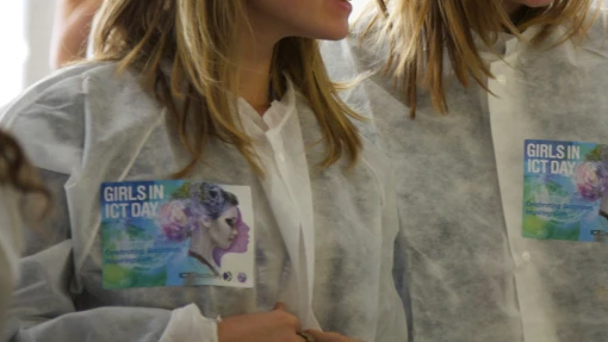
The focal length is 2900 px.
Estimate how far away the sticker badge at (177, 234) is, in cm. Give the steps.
Edges: (100, 234), (253, 234)
Real size ≈ 14.9 cm
Apparent size = 253 - 100 = 153 px
Depth = focal length × real size / apparent size = 2900 × 14.9 / 153 = 282.4 cm
